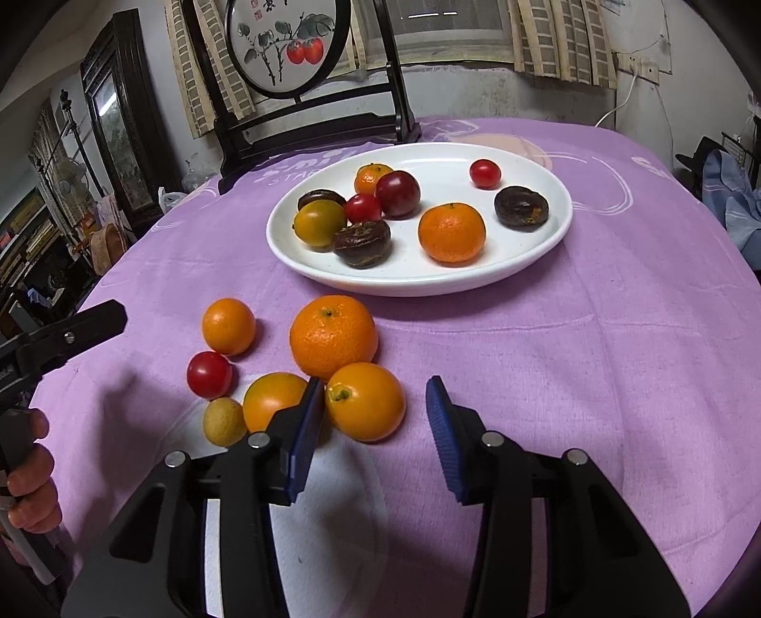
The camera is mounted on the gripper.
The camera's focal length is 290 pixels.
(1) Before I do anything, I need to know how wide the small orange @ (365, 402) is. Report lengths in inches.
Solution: 1.4 in
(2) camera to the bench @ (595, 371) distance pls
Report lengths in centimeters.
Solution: 11.8 cm
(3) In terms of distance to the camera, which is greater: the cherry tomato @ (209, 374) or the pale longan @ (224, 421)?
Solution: the cherry tomato
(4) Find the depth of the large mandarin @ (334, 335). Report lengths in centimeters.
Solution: 13.3 cm
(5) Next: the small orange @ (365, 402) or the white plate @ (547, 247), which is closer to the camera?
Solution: the small orange
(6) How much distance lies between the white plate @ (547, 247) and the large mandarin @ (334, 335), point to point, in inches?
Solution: 4.9 in
